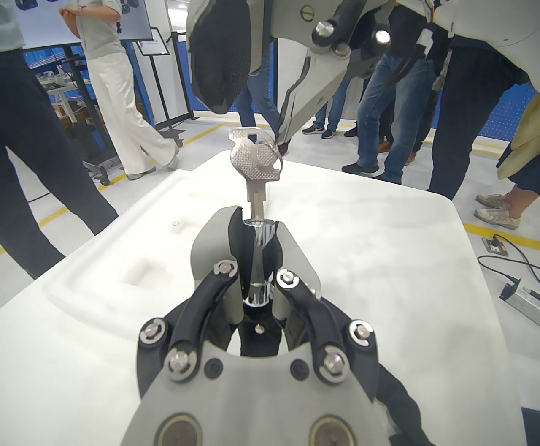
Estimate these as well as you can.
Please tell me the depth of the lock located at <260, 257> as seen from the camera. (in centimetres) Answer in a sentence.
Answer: The lock located at <260, 257> has a depth from the camera of 10.5 cm.
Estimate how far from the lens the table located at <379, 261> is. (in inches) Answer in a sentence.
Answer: The distance between the lens and the table located at <379, 261> is 11.9 in.
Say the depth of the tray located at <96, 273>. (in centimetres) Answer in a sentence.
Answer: In camera coordinates, the tray located at <96, 273> has a depth of 23.9 cm.
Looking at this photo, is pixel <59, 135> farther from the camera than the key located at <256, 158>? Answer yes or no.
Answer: yes
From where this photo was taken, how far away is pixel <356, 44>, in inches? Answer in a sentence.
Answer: Pixel <356, 44> sits 4.0 in from the camera.
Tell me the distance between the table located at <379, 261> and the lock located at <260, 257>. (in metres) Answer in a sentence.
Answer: The lock located at <260, 257> lies at a distance from the table located at <379, 261> of about 0.273 m.
